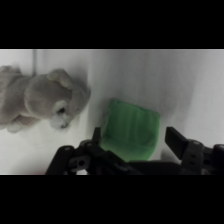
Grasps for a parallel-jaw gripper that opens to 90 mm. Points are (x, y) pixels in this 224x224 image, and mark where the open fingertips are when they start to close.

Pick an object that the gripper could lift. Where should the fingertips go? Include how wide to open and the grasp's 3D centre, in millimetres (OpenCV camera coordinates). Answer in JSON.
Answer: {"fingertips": [[53, 66], [70, 135]], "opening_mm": 90, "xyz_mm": [-64, -14, 156]}

